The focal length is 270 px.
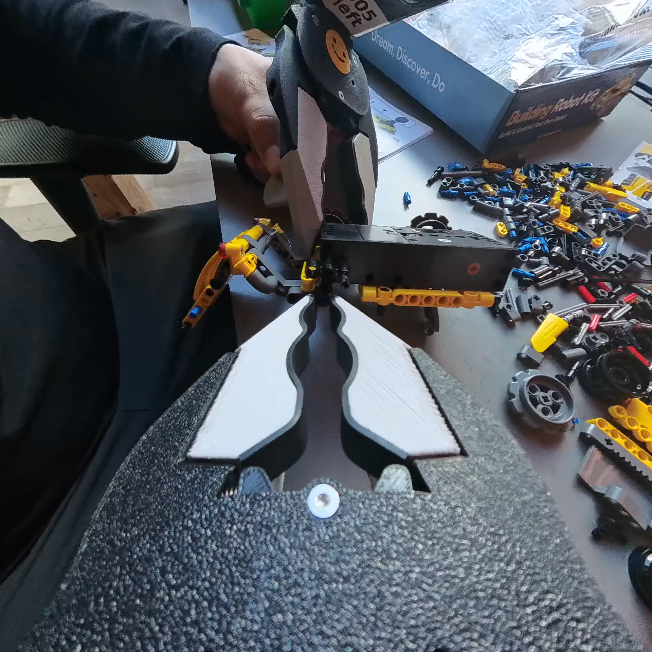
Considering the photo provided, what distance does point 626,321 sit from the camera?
0.21 meters

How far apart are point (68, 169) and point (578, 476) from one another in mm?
540

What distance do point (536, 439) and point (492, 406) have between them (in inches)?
1.16

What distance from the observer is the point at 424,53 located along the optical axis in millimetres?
307

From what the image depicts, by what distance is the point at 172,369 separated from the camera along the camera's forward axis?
0.938 feet

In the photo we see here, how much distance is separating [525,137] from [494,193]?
0.10 m

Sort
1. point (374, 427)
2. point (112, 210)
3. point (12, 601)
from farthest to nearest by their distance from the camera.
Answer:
point (112, 210) → point (12, 601) → point (374, 427)

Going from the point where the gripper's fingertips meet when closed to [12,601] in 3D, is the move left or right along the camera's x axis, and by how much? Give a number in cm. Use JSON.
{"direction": "left", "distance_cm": 21.4}

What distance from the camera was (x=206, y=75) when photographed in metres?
0.21

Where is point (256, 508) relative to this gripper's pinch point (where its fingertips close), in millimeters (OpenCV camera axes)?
(-12, 48, -102)

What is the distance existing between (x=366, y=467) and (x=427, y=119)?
414 millimetres

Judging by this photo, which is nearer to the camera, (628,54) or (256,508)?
(256,508)

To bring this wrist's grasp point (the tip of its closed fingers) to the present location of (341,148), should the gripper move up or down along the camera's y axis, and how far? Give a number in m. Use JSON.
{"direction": "up", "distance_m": 0.123}

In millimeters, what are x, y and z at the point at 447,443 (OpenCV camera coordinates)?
(30, 29, 67)

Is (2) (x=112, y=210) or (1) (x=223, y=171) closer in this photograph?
(1) (x=223, y=171)

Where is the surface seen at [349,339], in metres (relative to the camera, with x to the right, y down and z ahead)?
(0.009, 0.005, 0.102)

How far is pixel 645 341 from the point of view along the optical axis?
0.20 metres

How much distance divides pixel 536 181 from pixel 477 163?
0.06 meters

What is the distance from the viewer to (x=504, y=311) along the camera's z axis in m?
0.21

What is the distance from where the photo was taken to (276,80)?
161 millimetres

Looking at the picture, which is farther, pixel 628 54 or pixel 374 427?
pixel 628 54

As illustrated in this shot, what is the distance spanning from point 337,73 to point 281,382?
0.22m

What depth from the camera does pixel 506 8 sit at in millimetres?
331

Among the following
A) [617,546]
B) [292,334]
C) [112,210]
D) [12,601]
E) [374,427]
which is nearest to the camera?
[374,427]

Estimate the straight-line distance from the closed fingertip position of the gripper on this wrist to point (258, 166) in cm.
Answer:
15.6

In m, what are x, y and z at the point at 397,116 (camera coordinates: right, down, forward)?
(0.088, -0.258, 0.338)

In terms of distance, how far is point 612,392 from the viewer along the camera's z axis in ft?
0.57
